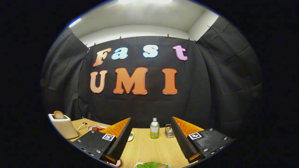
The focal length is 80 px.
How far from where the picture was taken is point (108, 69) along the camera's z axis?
82.4 cm

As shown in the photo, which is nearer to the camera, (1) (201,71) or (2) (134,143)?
(2) (134,143)

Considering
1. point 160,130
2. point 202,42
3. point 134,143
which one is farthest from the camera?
point 202,42

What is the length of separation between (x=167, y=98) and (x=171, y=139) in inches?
17.66

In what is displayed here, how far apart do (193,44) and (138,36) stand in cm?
89.0

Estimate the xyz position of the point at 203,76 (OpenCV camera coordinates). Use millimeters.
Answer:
(623, -147, 785)

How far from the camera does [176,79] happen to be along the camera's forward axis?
0.79 meters

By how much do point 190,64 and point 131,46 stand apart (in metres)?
0.83

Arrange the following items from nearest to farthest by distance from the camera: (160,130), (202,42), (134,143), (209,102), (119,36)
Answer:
(134,143) < (160,130) < (209,102) < (202,42) < (119,36)

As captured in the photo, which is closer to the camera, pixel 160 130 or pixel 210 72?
pixel 160 130

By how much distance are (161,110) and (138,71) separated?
0.52 metres

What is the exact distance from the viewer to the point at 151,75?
79.4 centimetres

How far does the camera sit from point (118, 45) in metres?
0.92

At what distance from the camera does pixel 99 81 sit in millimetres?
799

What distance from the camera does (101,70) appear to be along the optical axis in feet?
2.70

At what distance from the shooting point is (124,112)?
72.6 centimetres

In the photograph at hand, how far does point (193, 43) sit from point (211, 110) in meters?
1.18

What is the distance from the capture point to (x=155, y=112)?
716 millimetres

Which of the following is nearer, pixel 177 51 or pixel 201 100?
pixel 201 100

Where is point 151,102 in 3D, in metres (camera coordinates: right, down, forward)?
(0.000, 0.176, 0.736)

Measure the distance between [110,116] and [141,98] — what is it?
1.495ft

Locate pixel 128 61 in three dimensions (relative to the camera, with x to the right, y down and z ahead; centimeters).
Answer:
(-27.9, -35.3, 84.4)

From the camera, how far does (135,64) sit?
2.735 ft
